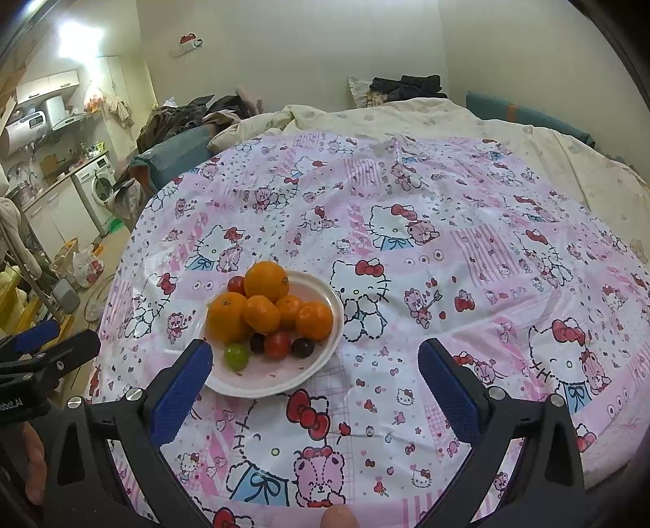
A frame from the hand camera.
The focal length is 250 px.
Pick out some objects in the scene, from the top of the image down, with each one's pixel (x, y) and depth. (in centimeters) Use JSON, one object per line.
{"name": "black folded clothing", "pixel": [408, 87], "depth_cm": 114.1}
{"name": "orange fruit", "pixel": [268, 279], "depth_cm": 30.6}
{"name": "red fruit", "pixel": [235, 284], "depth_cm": 32.3}
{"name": "orange fruit", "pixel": [288, 306], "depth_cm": 29.4}
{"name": "orange fruit", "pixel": [259, 312], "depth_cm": 26.0}
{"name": "orange fruit", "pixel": [314, 320], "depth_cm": 26.5}
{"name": "orange fruit", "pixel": [226, 323], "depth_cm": 27.3}
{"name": "dark purple fruit", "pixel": [256, 341], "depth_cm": 27.6}
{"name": "red fruit", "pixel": [277, 344], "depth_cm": 26.3}
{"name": "dark purple fruit", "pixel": [302, 348], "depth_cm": 26.6}
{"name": "green fruit", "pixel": [236, 355], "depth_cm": 26.2}
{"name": "white plate", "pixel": [262, 376], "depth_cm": 25.5}

